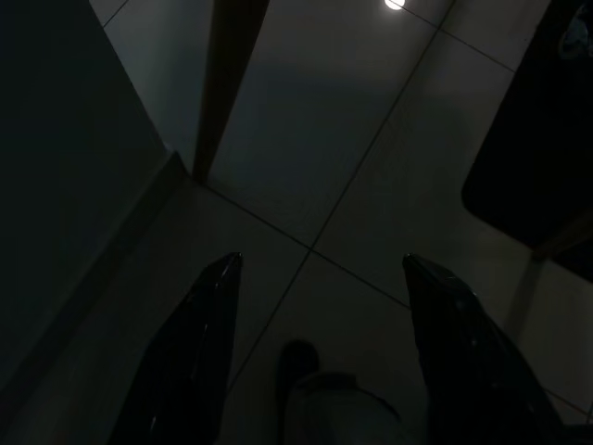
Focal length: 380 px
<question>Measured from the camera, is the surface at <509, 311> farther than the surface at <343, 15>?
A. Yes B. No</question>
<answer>B. No</answer>
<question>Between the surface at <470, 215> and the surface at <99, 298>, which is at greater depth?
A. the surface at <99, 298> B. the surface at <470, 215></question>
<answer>B. the surface at <470, 215></answer>
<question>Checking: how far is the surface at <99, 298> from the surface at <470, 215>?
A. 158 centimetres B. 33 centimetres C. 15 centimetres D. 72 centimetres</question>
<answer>D. 72 centimetres</answer>
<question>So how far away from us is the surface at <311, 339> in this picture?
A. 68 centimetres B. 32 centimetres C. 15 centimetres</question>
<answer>A. 68 centimetres</answer>
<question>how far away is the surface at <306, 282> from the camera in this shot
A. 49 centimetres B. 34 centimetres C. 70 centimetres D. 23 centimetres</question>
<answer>C. 70 centimetres</answer>
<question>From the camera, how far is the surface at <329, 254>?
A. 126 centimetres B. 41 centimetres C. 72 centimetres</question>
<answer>C. 72 centimetres</answer>
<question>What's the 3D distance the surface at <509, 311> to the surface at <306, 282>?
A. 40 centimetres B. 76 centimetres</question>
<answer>A. 40 centimetres</answer>
